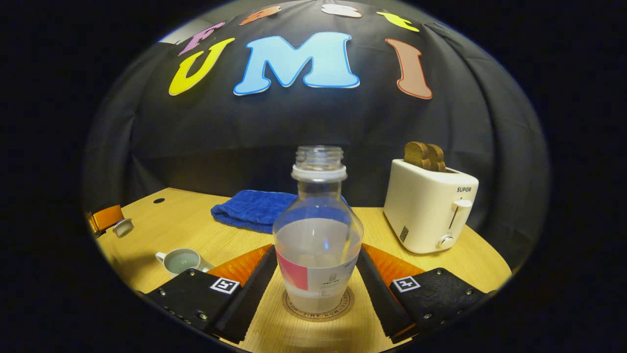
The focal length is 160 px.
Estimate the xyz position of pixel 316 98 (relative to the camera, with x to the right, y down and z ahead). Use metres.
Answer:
(0.004, -0.230, 0.337)

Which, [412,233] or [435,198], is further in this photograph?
[412,233]

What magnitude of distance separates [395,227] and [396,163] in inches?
6.07

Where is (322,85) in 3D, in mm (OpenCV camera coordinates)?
(19, -272, 324)

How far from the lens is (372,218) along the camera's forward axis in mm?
357

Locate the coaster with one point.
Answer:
(319, 317)

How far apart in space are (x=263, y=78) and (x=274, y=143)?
0.722 ft

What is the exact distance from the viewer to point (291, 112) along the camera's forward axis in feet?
1.155

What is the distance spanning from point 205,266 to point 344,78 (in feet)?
1.627

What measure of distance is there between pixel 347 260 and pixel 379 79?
17.96 inches

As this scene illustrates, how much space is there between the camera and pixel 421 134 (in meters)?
0.344

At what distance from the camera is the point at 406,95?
315 millimetres

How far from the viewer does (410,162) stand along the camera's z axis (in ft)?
0.882

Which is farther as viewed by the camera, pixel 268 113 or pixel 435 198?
pixel 268 113

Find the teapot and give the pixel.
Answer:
[180,259]

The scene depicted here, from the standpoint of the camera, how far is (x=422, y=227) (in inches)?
7.33

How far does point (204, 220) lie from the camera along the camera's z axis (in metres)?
0.309

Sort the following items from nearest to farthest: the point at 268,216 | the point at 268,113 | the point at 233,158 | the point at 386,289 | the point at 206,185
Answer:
the point at 386,289, the point at 268,216, the point at 268,113, the point at 233,158, the point at 206,185

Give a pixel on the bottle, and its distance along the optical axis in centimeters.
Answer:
(318,236), 8.5 centimeters

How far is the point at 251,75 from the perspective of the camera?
1.047 ft
